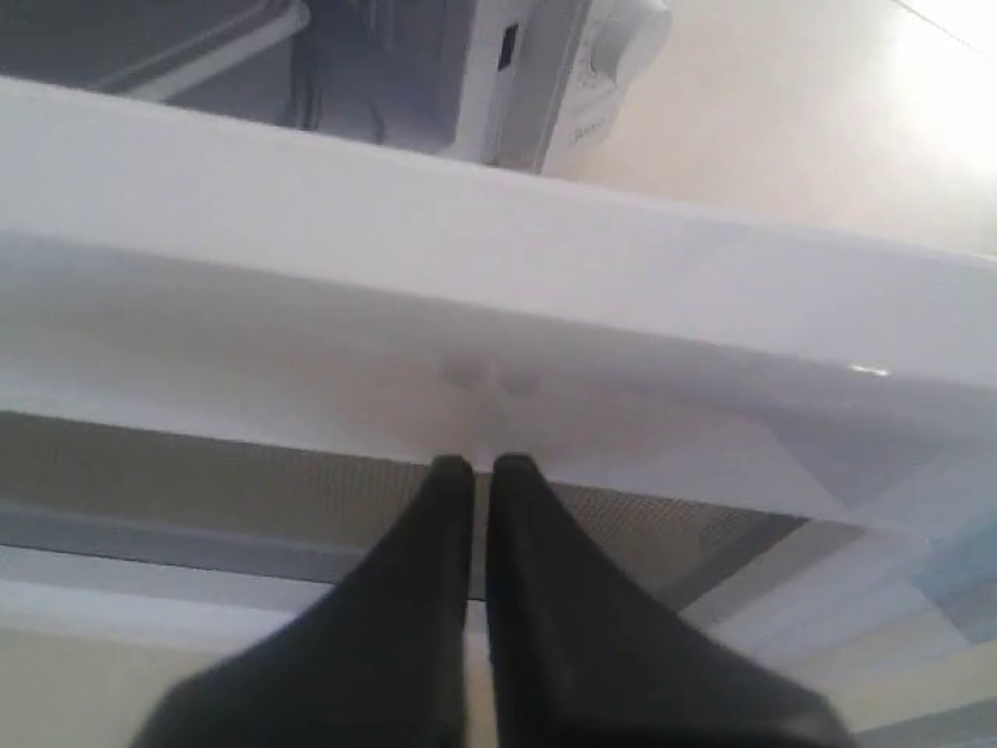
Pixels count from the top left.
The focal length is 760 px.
> In the gripper's camera frame: up or down to point at the microwave near (x=514, y=84)? Reply in plain English.
Shift up.
> Sideways, where's the microwave near (x=514, y=84) compared to the fingertips? Reply in plain English.
Best guess: 0.8 centimeters right.
> if the hand moves 20 centimeters straight ahead, does it still fall short of the microwave near (x=514, y=84)
True or false?
True
